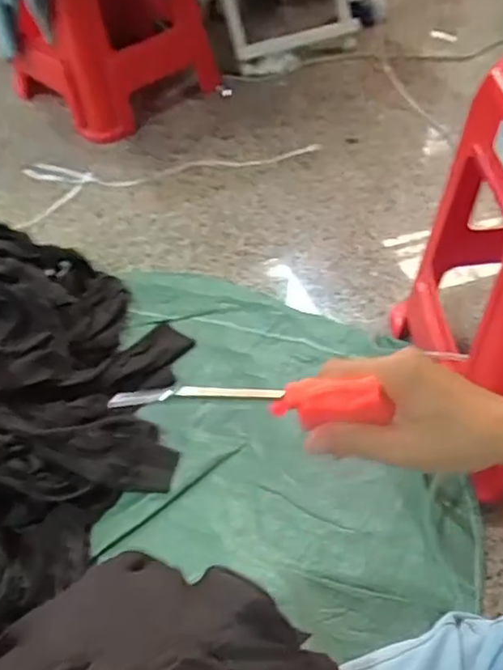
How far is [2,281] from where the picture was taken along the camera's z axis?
95.2 centimetres

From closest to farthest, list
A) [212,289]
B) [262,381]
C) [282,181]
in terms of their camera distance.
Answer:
[262,381] < [212,289] < [282,181]

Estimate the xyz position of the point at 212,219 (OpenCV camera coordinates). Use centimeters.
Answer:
(-7.5, -23.2, 132.9)

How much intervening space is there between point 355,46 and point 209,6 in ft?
1.414

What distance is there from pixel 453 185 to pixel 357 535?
498mm

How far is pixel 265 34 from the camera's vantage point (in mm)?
1620

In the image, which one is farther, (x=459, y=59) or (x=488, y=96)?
(x=459, y=59)

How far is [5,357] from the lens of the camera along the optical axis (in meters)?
0.911

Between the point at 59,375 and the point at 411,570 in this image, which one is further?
the point at 59,375

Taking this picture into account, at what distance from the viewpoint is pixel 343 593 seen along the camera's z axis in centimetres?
81.1

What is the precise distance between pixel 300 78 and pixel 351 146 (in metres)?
0.241

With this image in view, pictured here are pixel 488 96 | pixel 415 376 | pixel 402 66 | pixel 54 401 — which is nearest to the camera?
pixel 415 376

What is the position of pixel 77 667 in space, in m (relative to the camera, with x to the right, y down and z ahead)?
(-0.103, 0.198, 0.362)

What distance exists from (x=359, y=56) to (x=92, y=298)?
93.0 cm

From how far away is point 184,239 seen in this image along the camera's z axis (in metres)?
1.301

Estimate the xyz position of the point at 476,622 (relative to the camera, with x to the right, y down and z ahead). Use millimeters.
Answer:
(182, 233, 466)

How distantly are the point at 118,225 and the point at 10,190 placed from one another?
0.266 metres

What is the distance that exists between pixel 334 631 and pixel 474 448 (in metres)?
0.540

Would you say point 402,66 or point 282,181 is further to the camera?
point 402,66

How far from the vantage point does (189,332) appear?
3.691 feet

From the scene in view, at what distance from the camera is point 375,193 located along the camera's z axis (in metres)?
1.341

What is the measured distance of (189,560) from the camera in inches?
33.10

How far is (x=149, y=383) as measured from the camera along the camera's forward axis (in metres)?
1.077
